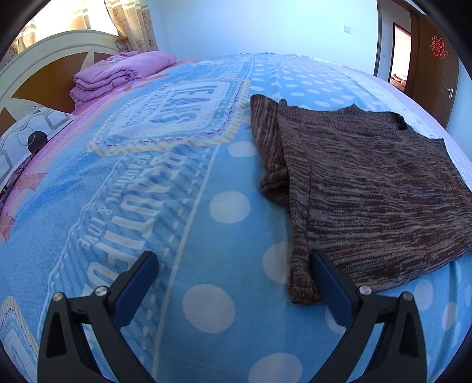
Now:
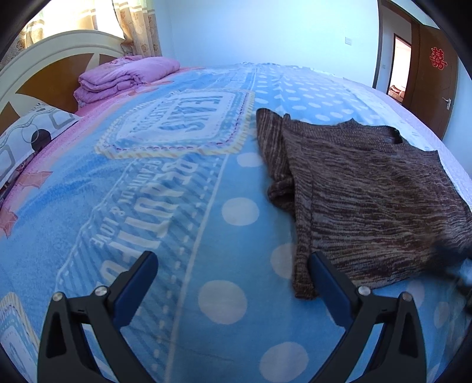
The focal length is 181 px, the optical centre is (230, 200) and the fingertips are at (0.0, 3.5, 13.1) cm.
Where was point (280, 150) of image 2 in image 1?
[275, 137]
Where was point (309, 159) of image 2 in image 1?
[306, 146]
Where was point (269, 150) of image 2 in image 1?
[263, 138]
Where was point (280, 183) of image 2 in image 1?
[273, 175]
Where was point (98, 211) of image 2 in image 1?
[87, 211]
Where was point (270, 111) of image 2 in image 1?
[265, 97]
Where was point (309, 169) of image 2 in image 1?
[306, 158]
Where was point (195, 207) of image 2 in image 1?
[181, 203]
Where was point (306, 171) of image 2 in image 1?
[303, 161]
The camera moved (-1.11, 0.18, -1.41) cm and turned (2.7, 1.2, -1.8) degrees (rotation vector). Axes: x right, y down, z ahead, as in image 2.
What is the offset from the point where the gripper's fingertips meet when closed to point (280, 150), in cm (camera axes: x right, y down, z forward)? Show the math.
Same point in image 1: (275, 137)
Lens distortion: small
With the camera's turn undone = (275, 137) rotated by (-2.7, -1.2, 1.8) degrees = (272, 148)
Parallax in x = 272 - 280 = -8 px, too small to triangulate
Depth ≈ 18.6 cm
Right of the camera ≈ 5.5 cm
Down from the camera ≈ -5.5 cm
Offset = (right, down, depth) - fingertips = (5.5, -5.5, 18.6) - (0.0, 3.5, 13.1) = (5.5, -9.0, 5.5) cm
If I closed now, would that point be between the fingertips? no
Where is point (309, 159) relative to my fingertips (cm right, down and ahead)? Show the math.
Same point in image 1: (306, 146)
Lens distortion: small
With the camera's turn undone = (306, 146) rotated by (-2.7, -1.2, 1.8) degrees = (302, 158)
Parallax in x = 302 - 309 = -7 px, too small to triangulate
Depth ≈ 18.1 cm
Right of the camera ≈ 8.6 cm
Down from the camera ≈ -4.5 cm
Offset = (right, down, depth) - fingertips = (8.6, -4.5, 18.1) - (0.0, 3.5, 13.1) = (8.6, -8.0, 5.0) cm
If I closed now, would that point be between the fingertips? no
